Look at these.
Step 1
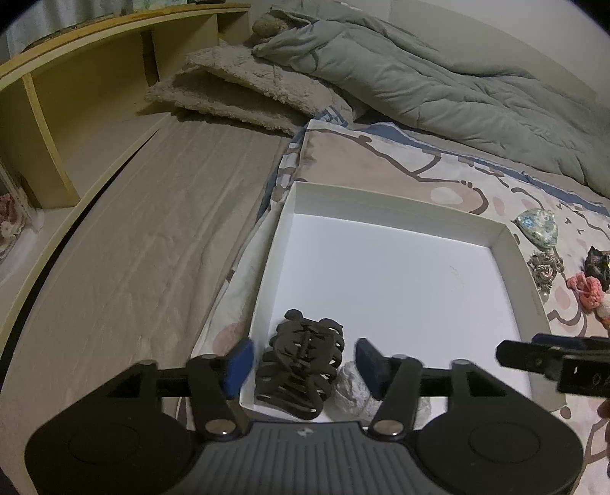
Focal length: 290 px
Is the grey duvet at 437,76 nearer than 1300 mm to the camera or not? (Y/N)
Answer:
Y.
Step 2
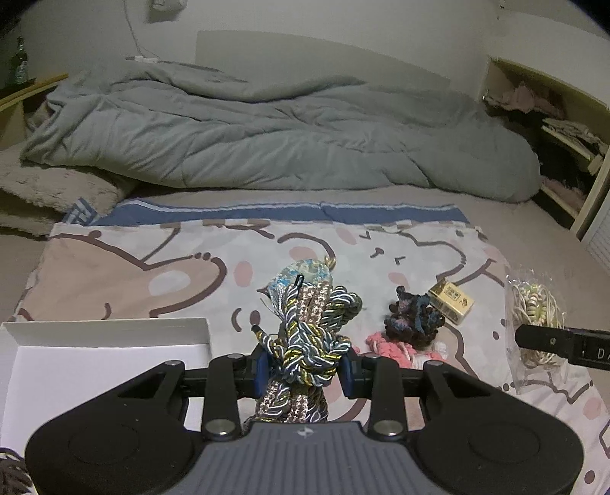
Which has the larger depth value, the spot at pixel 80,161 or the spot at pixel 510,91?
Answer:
The spot at pixel 510,91.
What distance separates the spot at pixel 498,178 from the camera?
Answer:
About 813 mm.
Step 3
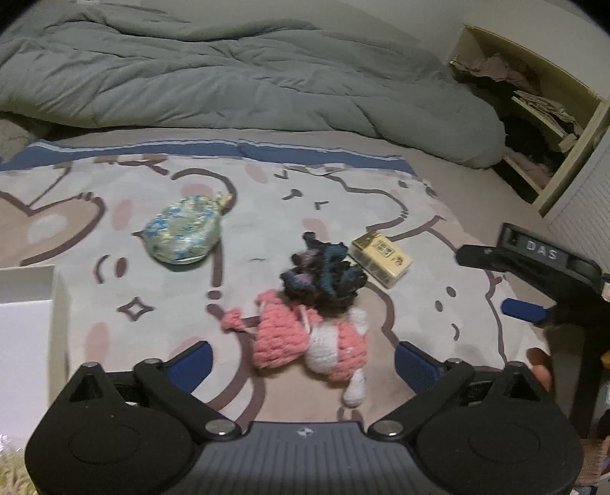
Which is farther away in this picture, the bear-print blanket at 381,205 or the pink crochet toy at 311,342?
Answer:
The bear-print blanket.
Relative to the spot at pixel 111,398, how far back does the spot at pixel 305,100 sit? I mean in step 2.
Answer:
About 739 mm.
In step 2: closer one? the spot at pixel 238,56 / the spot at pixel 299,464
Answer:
The spot at pixel 299,464.
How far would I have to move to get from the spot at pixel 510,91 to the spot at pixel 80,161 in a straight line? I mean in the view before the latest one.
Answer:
About 1712 mm.
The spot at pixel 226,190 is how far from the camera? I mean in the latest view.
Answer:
About 362 mm.
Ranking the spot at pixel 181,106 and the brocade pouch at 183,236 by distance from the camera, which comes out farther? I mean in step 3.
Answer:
The spot at pixel 181,106.
